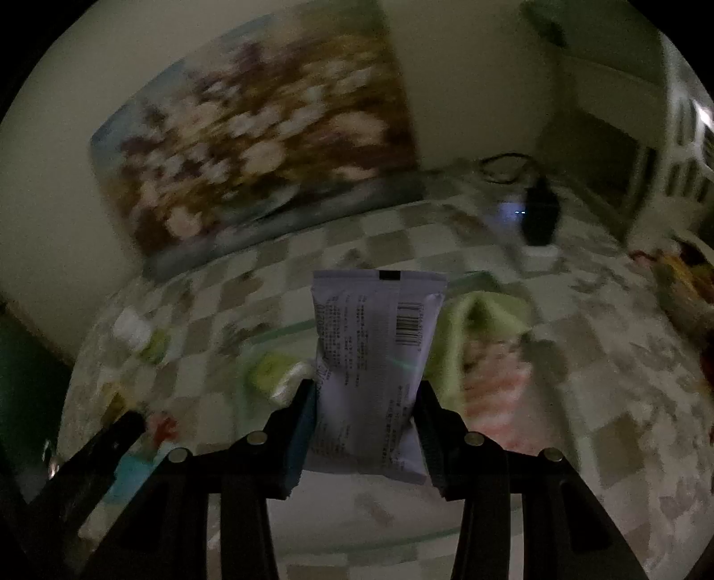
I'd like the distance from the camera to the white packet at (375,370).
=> The depth is 11.4 cm.
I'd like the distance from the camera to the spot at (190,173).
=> The depth is 36.8 cm.
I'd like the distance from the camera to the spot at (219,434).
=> The depth is 27.2 cm.
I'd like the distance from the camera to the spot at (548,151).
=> The depth is 40.6 cm.
